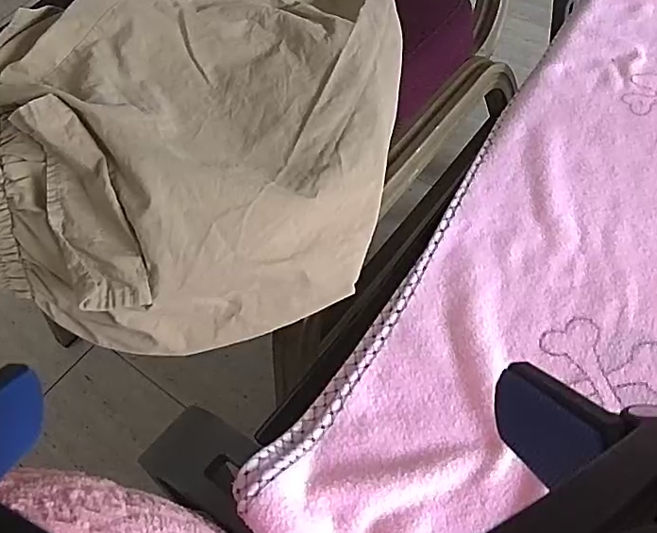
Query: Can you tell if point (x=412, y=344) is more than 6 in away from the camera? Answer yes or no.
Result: Yes
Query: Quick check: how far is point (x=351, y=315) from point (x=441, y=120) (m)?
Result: Roughly 0.148 m in a straight line.
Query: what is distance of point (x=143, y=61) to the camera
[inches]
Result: Roughly 16.5 in.
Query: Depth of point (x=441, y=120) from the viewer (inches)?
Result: 18.2 in from the camera.
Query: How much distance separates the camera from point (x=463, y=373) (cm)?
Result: Roughly 36.9 cm from the viewpoint.
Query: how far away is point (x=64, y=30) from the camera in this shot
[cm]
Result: 41.5 cm or so.
